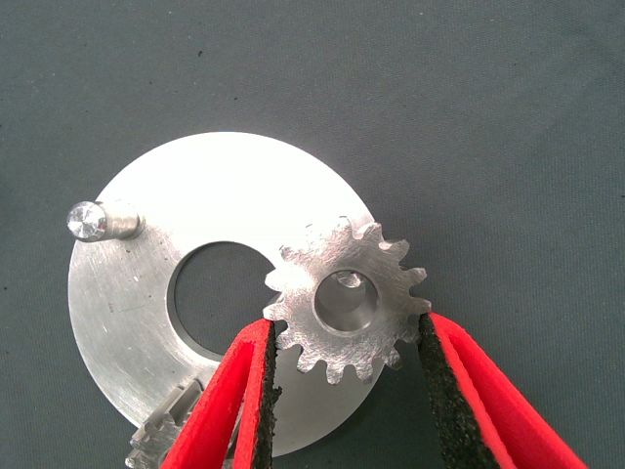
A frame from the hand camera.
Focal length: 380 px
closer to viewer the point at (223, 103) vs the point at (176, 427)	the point at (176, 427)
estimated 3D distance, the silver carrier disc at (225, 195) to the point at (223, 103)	3.9 cm
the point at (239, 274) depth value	15.7 cm
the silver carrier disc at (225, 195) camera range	14.9 cm
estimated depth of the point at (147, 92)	15.5 cm
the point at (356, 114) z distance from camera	15.1 cm
